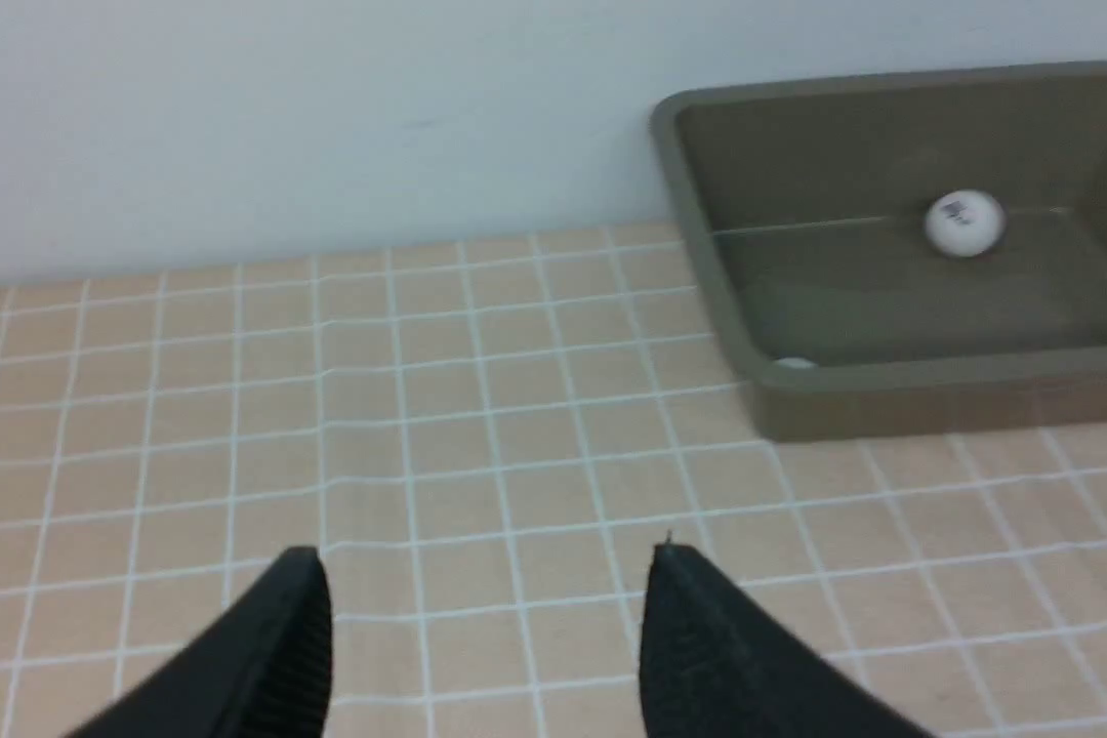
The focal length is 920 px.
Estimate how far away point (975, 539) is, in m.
0.46
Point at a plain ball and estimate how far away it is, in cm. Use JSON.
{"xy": [966, 216], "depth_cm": 55.3}
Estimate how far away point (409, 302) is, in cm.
57.1
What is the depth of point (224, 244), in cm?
59.3
